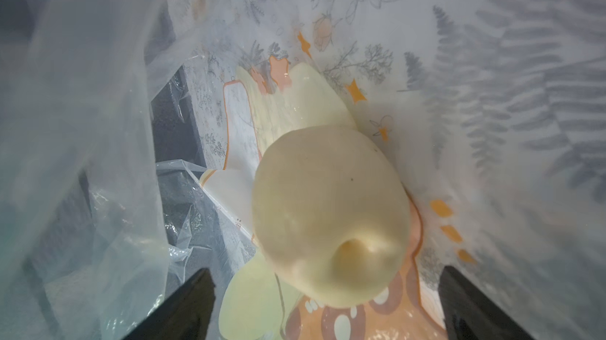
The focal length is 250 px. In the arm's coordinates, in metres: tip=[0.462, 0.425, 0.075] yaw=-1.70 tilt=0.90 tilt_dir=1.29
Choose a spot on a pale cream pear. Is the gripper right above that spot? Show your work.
Pale cream pear: at (329, 216)
Spot straight below the gripper: (369, 249)
Offset right in the image ~ -0.009 m
Offset up in the image ~ 0.019 m
Image right, in the arm's axes = (cos(yaw), sin(yaw)) = (cos(-1.70), sin(-1.70)) = (-0.129, -0.992)
Image up, in the arm's axes = (-sin(yaw), cos(yaw)) = (0.992, -0.129)
Move = offset right * image right + offset up * image up = -0.009 * (-0.129, -0.992) + 0.019 * (0.992, -0.129) = (0.020, 0.006) m
New position = tip + move = (0.462, 0.425) + (0.020, 0.006) = (0.482, 0.431) m
Length of the move = sqrt(0.020**2 + 0.006**2) = 0.021 m
Lined up (within 0.02 m)? 0.021 >= 0.02, so no
